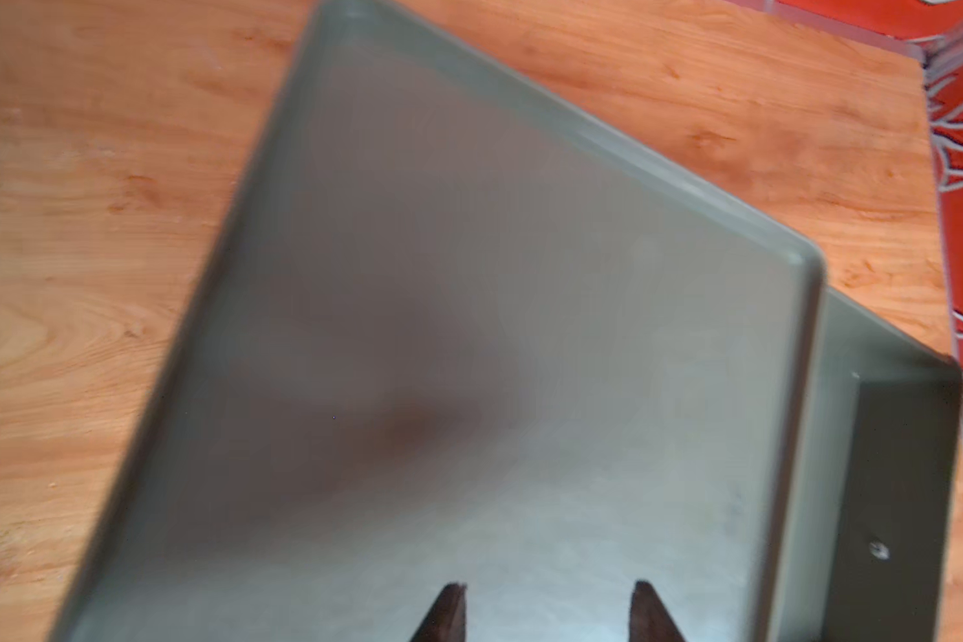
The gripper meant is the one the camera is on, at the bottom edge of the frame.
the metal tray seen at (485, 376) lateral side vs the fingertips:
left
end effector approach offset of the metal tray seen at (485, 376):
2 inches
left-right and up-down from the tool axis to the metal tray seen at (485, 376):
1 inch left, 1 inch up
